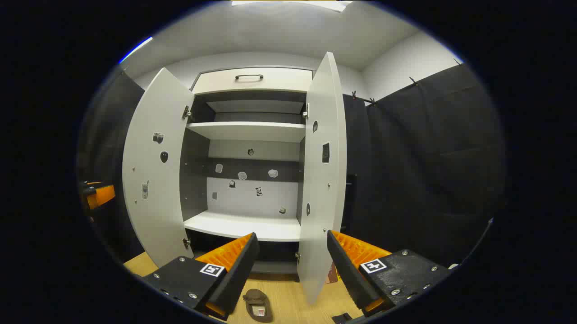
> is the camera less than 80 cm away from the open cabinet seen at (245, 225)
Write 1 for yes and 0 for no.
1
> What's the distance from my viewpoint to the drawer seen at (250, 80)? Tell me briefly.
Depth: 48 cm.
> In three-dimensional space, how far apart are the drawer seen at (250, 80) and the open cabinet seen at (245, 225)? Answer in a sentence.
The distance is about 70 cm.
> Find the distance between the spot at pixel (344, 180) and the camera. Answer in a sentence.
The camera is 21 cm from the spot at pixel (344, 180).
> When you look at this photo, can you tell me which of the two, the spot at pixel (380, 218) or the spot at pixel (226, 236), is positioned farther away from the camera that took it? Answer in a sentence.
The farther one is the spot at pixel (380, 218).
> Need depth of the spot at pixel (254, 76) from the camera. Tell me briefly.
Estimated at 49 cm.
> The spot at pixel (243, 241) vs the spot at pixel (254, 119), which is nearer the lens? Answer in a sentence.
The closer one is the spot at pixel (243, 241).
